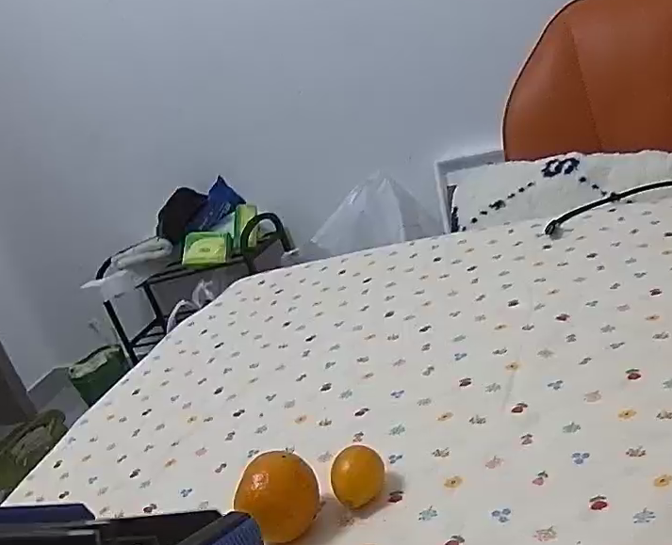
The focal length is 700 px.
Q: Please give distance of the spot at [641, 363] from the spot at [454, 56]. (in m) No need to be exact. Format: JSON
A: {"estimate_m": 1.5}
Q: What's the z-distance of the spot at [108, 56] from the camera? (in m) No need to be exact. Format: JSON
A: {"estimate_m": 2.1}
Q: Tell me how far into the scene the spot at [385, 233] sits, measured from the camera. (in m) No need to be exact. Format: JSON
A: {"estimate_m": 1.7}
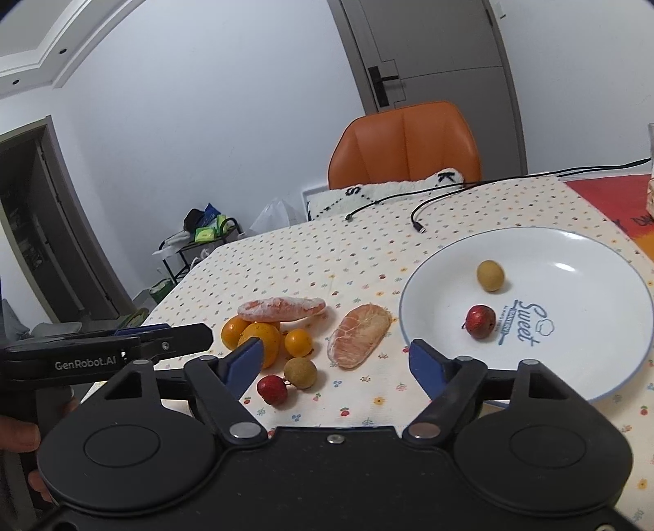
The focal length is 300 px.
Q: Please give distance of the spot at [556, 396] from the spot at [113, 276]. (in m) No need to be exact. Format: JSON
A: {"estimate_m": 3.0}
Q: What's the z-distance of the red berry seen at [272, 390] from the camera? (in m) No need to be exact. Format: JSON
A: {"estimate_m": 0.2}
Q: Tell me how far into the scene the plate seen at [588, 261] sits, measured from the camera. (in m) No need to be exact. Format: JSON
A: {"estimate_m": 0.2}
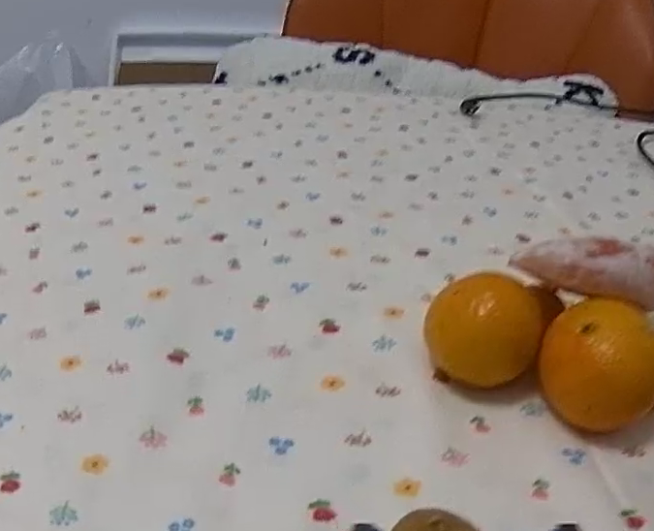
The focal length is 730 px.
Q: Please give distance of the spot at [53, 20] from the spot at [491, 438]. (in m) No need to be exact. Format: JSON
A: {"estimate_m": 1.7}
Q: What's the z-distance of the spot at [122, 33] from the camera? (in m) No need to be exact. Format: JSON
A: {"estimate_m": 1.6}
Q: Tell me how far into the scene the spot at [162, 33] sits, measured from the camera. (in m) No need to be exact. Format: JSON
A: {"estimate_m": 1.6}
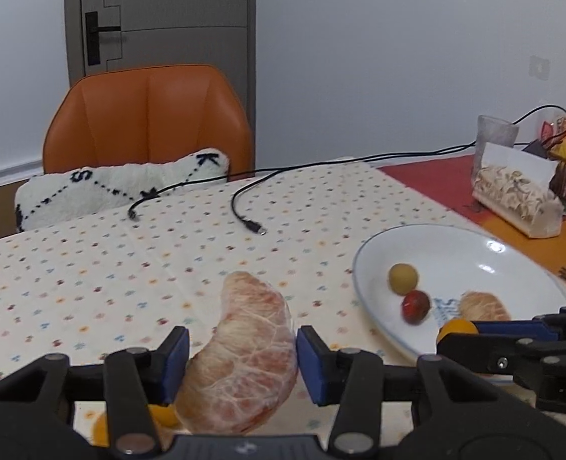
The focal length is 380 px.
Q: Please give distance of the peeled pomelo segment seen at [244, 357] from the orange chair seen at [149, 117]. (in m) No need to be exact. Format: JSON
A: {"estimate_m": 0.8}
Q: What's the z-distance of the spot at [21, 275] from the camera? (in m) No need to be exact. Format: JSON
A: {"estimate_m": 0.3}
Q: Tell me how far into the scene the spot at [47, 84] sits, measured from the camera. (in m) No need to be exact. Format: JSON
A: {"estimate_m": 1.2}
